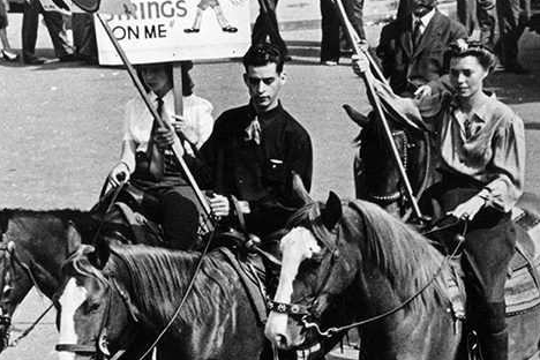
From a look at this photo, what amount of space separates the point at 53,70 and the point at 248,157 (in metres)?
13.1

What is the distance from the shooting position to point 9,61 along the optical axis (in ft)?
70.0

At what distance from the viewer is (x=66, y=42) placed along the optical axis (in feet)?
73.2

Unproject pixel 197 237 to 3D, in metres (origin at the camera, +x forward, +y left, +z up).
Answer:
(8.31, 0.45, -0.36)

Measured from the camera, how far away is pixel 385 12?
24003 millimetres

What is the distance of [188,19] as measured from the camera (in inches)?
360

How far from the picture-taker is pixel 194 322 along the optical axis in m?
7.09

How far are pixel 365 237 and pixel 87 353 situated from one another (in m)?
1.55

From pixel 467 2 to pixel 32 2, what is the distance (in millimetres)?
6502

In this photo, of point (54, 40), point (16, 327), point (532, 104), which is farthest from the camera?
point (54, 40)

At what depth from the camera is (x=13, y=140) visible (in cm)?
1662

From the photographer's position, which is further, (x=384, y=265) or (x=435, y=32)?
(x=435, y=32)

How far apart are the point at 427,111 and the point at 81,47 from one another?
1311 cm

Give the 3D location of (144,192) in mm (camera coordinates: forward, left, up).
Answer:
(8609, 815, -80)

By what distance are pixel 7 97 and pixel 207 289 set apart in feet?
40.4

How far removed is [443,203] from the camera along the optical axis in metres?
7.85

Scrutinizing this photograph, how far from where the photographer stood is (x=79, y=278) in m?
6.78

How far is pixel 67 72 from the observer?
2068 centimetres

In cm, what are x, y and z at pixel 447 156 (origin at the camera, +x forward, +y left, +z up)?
(782, -105, 14)

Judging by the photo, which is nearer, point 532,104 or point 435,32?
point 435,32

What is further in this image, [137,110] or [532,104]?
[532,104]

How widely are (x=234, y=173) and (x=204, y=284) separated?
1.17 m

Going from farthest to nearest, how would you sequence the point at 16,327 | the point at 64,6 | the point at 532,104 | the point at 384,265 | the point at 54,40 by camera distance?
the point at 54,40 → the point at 532,104 → the point at 16,327 → the point at 64,6 → the point at 384,265
